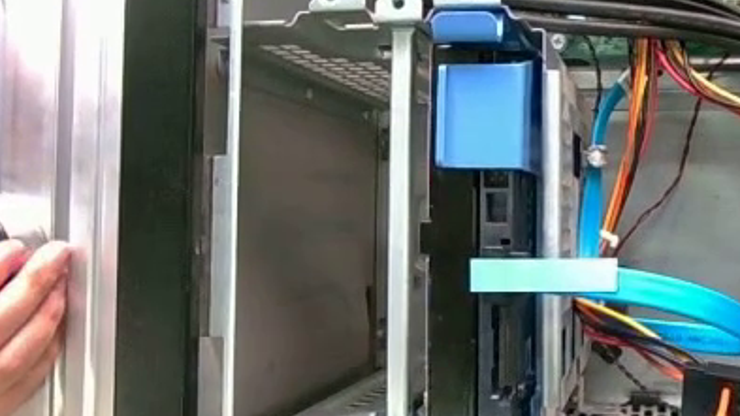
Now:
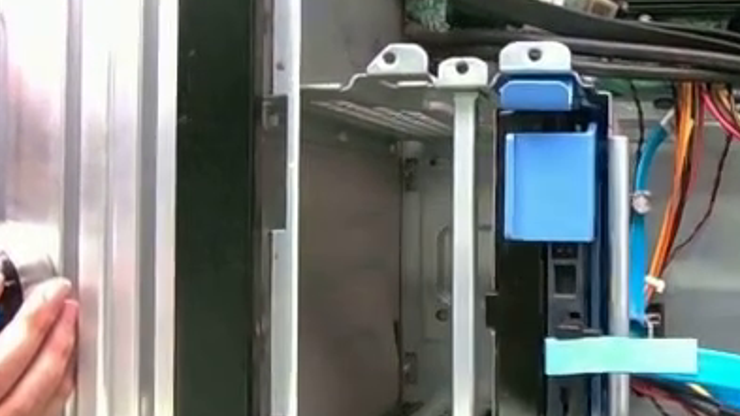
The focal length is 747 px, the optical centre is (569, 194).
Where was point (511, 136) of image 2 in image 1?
[443, 67]
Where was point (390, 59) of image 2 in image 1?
out of view
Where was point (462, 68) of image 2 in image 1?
[398, 3]
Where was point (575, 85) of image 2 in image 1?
[506, 18]
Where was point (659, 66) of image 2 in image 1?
[613, 22]
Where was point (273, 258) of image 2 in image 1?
[214, 183]
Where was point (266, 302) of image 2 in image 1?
[206, 224]
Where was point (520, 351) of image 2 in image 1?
[453, 278]
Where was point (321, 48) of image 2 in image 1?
[283, 4]
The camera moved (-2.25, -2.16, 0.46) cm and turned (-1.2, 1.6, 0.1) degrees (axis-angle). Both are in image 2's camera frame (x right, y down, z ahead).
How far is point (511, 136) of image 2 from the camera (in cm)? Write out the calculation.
In image 1: (443, 67)
Lens distortion: small
With the camera's turn undone = (443, 67) rotated by (1.2, -1.6, -0.1) degrees = (421, 50)
Shift in x = 421 - 511 = -90 px
Pixels from centre = 421 - 569 = -148 px
Depth = (focal length * move right - pixels from centre * move ahead) / shift = (747 * (-2.25) - (-148) * 0.46) / (-90) = (-1680.75 - (-68.08)) / (-90) = -1612.67 / (-90) = 17.9 cm
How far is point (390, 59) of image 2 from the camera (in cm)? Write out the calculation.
In image 1: out of view, so can't triangulate
Depth: about 18.5 cm
